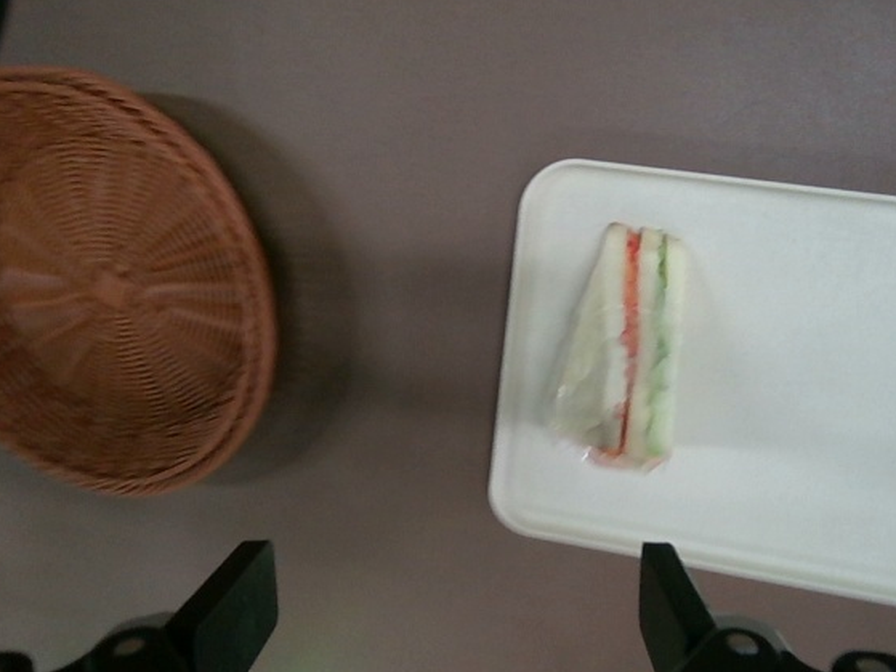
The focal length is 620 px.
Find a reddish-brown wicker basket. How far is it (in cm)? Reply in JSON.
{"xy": [103, 278], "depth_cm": 45.3}
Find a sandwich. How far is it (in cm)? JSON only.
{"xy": [624, 350], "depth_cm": 35.9}
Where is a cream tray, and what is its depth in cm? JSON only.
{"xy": [858, 374], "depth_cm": 38.9}
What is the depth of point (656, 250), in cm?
38.3
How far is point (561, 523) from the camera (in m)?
0.457
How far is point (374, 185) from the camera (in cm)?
41.1
